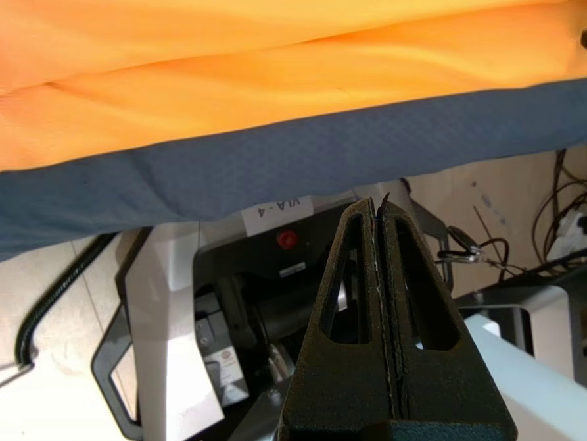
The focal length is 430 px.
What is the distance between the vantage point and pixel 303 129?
0.851 feet

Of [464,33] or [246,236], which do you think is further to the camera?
[246,236]

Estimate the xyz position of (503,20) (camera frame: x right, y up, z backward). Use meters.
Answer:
(0.138, 0.131, -0.270)

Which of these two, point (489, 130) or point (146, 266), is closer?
point (489, 130)

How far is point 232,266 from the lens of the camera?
0.601 m

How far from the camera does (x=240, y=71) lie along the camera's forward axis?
0.221 meters

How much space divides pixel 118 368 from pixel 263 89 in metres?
0.528

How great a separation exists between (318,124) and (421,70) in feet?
0.232

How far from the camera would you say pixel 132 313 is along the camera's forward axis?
0.588 m

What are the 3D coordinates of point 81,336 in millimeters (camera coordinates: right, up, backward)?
(-371, -205, -794)

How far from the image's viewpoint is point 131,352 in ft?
2.033

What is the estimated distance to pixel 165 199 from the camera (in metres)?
0.264

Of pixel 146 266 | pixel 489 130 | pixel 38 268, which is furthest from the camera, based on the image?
pixel 38 268

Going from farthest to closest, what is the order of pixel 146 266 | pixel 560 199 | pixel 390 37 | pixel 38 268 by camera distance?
pixel 560 199, pixel 38 268, pixel 146 266, pixel 390 37

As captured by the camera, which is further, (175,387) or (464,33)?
(175,387)

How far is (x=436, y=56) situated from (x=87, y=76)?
0.619 ft

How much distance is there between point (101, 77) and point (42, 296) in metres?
0.674

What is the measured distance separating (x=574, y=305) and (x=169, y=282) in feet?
1.565

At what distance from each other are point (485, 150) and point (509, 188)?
0.811 meters

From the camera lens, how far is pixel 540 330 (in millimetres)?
384

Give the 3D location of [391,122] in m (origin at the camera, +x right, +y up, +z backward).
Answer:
(0.065, 0.065, -0.280)

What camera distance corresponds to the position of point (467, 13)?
0.259 m

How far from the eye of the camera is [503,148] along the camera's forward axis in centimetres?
35.3
